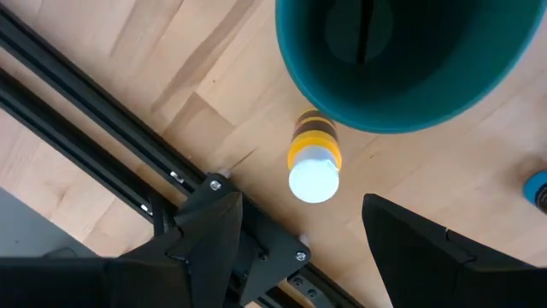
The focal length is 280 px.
| Euclidean distance to the small yellow bottle located at (314, 159) from fingertips (inches) | 1.7 |
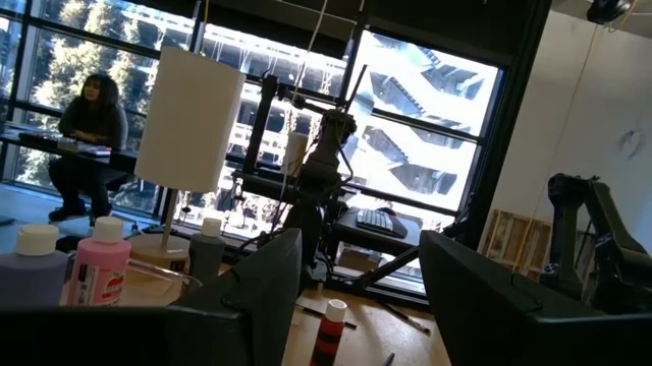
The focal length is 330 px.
| Euclidean distance to the tall pink bottle located at (103, 249) from fingertips (inches) | 13.7 |
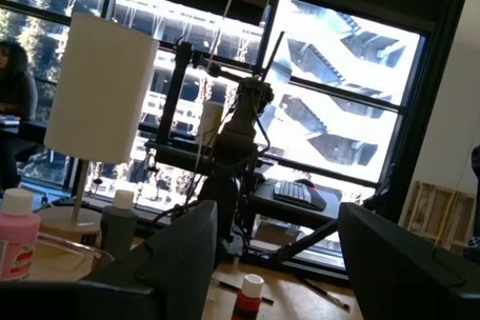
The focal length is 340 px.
| Euclidean distance to the tall pink bottle located at (12, 222) from fingertips (inches) | 13.8 |
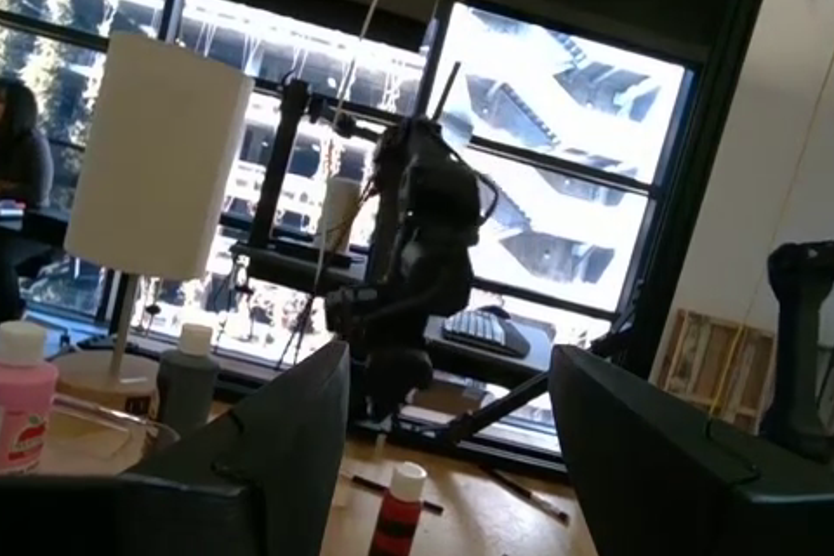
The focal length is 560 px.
| Euclidean distance to the tall pink bottle located at (11, 377) from fingertips (inches) | 13.7 |
